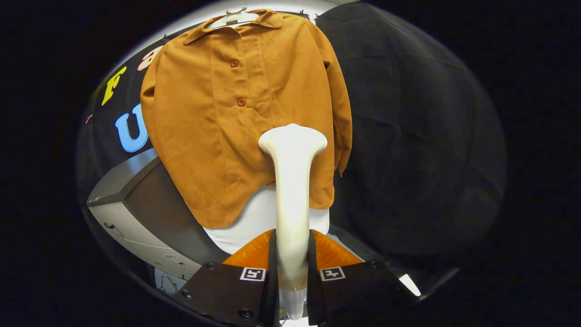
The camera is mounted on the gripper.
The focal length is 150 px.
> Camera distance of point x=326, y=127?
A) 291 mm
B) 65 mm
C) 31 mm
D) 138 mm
A
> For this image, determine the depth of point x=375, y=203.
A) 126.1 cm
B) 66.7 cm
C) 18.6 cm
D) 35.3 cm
B
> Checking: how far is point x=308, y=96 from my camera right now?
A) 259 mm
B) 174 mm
A
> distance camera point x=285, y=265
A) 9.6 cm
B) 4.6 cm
A
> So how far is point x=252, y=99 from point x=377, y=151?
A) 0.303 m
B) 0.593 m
B
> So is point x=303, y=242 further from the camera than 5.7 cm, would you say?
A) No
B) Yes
B
